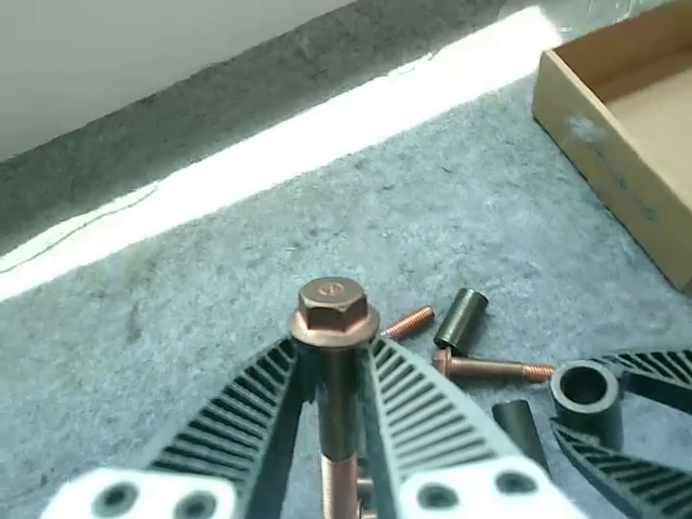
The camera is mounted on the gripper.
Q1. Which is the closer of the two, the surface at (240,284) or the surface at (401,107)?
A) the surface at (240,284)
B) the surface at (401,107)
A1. A

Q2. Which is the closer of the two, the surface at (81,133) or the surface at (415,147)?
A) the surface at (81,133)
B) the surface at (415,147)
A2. B

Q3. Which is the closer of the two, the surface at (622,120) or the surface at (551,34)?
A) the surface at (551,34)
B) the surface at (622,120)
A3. B

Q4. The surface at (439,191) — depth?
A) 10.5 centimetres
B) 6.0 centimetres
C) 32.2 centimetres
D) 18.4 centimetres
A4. C

